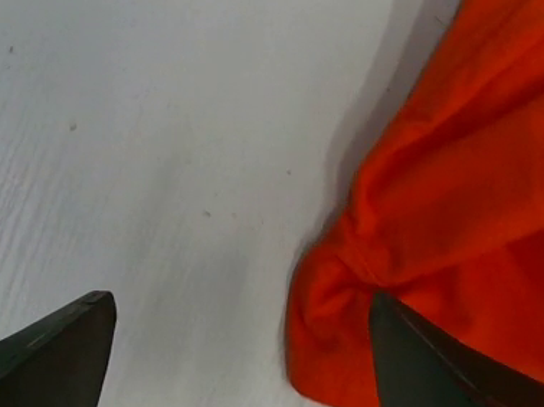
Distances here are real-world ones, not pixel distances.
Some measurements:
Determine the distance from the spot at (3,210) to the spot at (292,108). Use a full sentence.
A string stretched from the spot at (3,210) to the spot at (292,108) would measure 0.129 meters.
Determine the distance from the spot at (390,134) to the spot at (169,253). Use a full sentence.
A string stretched from the spot at (390,134) to the spot at (169,253) would measure 0.107 meters.
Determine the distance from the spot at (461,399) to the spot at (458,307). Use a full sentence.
A string stretched from the spot at (461,399) to the spot at (458,307) would measure 0.178 meters.
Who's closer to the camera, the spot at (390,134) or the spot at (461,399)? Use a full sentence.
The spot at (390,134) and the spot at (461,399) differ in depth, and the closer of them is the spot at (461,399).
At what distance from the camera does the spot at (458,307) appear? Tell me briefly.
The depth of the spot at (458,307) is 0.249 meters.
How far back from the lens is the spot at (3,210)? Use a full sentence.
The distance from the camera to the spot at (3,210) is 0.225 meters.
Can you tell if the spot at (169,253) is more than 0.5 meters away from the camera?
no
